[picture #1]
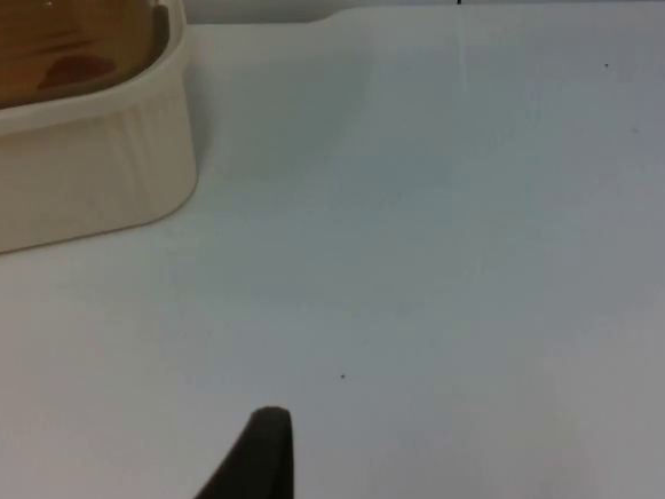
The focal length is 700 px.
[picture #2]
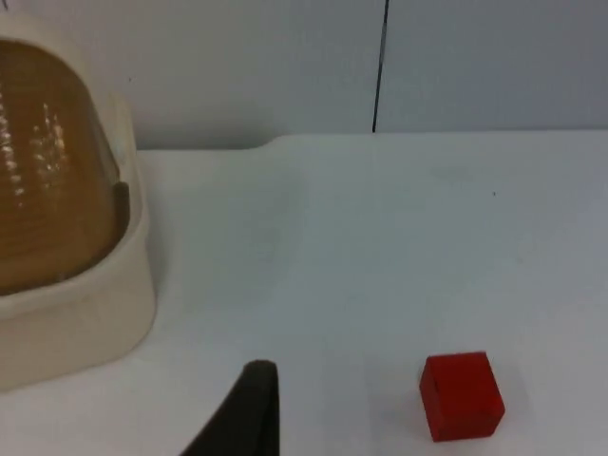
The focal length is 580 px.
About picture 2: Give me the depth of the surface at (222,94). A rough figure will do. The photo places the surface at (222,94) at a depth of 71 cm.
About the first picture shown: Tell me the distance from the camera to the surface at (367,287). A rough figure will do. Judging by eye, the surface at (367,287) is 50 cm from the camera.
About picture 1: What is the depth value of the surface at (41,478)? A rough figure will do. The camera is separated from the surface at (41,478) by 41 cm.
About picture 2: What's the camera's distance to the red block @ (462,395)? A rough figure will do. From where the picture was taken, the red block @ (462,395) is about 46 cm away.
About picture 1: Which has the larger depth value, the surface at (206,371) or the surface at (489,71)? Between the surface at (489,71) and the surface at (206,371), the one that lies farther from the camera is the surface at (489,71).
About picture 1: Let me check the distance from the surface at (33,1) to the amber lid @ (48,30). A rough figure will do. The direct distance between the surface at (33,1) and the amber lid @ (48,30) works out to 2 cm.
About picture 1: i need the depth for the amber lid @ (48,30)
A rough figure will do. The camera sees the amber lid @ (48,30) at a depth of 43 cm.
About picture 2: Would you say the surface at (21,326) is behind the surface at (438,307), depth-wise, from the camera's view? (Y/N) N
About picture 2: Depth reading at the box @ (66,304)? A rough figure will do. The box @ (66,304) is at a depth of 44 cm.
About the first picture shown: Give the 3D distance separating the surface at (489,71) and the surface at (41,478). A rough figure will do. A straight line from the surface at (489,71) to the surface at (41,478) would be 52 cm long.
